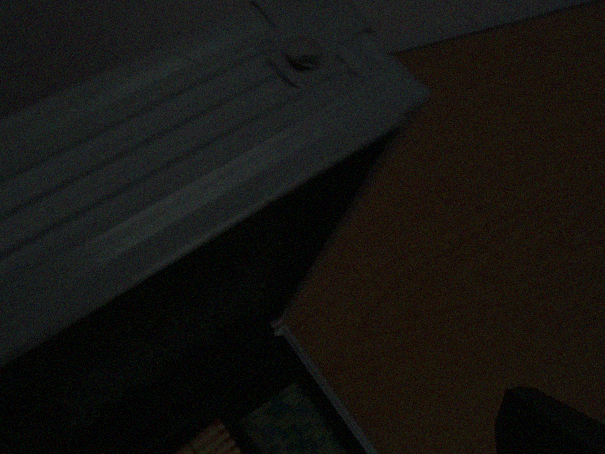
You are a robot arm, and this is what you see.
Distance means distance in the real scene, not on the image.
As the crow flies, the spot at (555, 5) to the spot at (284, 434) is 44.6cm.
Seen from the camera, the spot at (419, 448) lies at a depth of 28.4cm.
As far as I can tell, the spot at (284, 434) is 23.4cm from the camera.
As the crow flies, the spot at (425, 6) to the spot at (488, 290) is 21.5cm.
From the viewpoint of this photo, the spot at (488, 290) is 33.2cm away.
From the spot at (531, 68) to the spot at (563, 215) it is 13.8cm.
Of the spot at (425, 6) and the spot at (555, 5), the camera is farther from the spot at (555, 5).
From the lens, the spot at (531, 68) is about 42.0cm away.
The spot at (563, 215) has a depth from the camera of 36.7cm.
